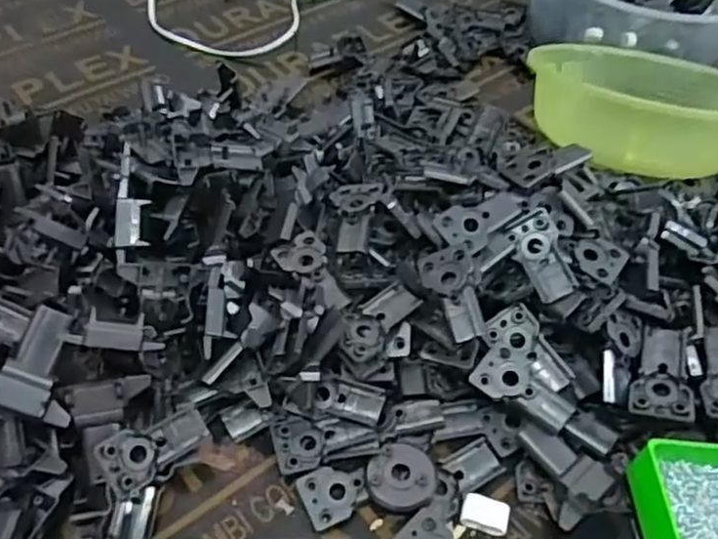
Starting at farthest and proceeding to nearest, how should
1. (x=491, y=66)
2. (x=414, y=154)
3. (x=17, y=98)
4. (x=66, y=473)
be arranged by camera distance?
(x=491, y=66)
(x=17, y=98)
(x=414, y=154)
(x=66, y=473)

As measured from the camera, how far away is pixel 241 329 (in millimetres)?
411

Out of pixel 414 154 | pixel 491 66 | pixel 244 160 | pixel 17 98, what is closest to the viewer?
pixel 244 160

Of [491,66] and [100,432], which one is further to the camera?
[491,66]

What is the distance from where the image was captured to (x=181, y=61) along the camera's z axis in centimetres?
65.8

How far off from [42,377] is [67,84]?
0.361 m

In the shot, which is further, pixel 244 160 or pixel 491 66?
pixel 491 66

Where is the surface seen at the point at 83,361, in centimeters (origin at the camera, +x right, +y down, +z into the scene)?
(-15.7, 5.2, 38.1)

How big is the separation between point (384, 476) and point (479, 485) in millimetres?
57

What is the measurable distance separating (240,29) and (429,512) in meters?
0.522

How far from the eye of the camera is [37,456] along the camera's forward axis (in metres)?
0.359

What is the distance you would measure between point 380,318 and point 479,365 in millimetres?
67

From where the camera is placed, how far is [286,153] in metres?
0.517

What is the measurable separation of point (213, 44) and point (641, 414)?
1.684 ft

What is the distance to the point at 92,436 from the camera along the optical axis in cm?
37.1

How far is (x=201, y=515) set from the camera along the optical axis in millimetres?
385

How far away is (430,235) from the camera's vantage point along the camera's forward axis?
0.455 metres

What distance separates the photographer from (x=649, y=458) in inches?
15.01

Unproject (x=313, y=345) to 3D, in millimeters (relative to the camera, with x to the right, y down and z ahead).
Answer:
(-28, 46, 415)

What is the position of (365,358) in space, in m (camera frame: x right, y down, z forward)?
(0.004, 0.054, 0.412)

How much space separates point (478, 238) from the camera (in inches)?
17.31

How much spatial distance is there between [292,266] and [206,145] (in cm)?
10.0
